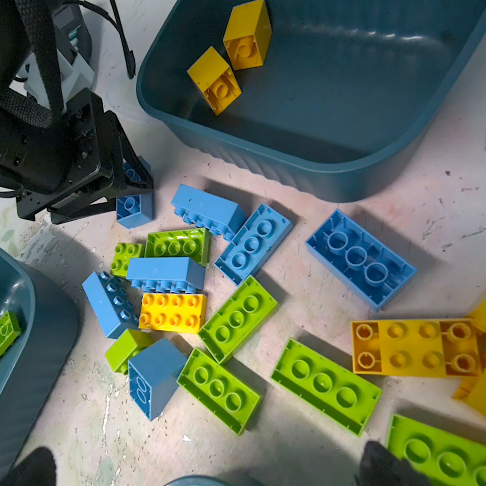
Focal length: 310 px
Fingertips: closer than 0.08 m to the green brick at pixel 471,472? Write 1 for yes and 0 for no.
0
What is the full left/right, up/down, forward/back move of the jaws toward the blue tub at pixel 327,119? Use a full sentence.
You'd move 0.11 m to the right, 0.08 m up and 0.23 m forward.
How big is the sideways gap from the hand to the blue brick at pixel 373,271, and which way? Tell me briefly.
Just about 0.12 m to the right.
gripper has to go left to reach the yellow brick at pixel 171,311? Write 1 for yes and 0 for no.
1
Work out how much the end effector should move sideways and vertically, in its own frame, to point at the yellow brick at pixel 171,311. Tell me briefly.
It's 0.02 m to the left and 0.06 m down.
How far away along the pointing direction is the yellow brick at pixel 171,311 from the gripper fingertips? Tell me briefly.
Roughly 0.18 m ahead of the tips.
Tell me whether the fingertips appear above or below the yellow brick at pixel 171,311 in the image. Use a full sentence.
In the image, the fingertips are below the yellow brick at pixel 171,311.
